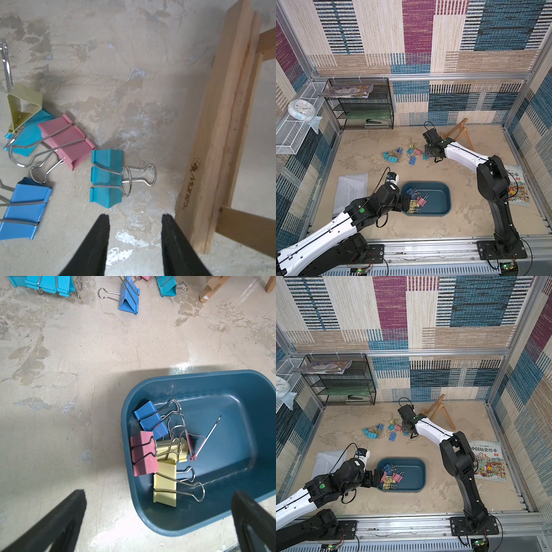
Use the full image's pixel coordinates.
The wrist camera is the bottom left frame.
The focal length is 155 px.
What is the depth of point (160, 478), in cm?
20.7
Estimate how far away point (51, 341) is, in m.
0.222
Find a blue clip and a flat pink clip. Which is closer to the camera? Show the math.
Blue clip: pixel (151, 419), depth ~ 21.7 cm
Flat pink clip: pixel (144, 453), depth ~ 19.0 cm
Comparison: 19.0 < 21.7
Closer: flat pink clip
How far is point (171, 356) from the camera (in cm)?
27.5
